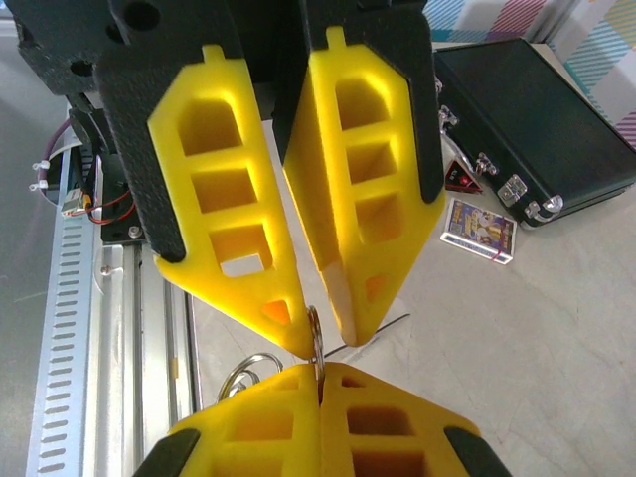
Input: Compute the depth of the point at (553, 52) in camera coordinates.
Output: Roughly 793 mm.
Input: Depth of the point at (534, 397) minus depth of the point at (245, 114)?
Output: Roughly 339 mm.
Input: Straight-line distance, the point at (332, 314) to the point at (195, 142)?
Output: Roughly 362 mm.
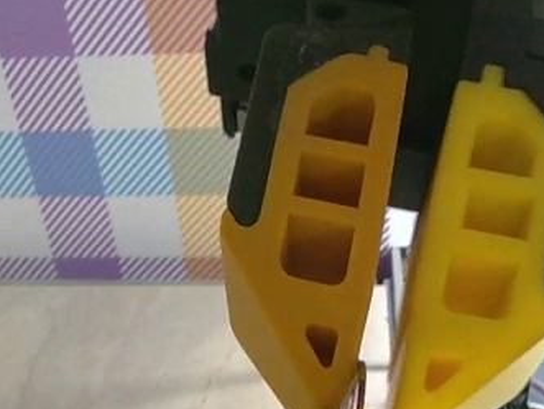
Input: Compute the depth of the point at (311, 298) in camera coordinates.
Output: Roughly 98 mm.
Input: Depth of the point at (78, 10) minus depth of the point at (534, 381)?
Output: Roughly 160 mm.
Input: Straight-line distance, the point at (78, 10) to the point at (418, 378)?
Output: Roughly 709 mm.
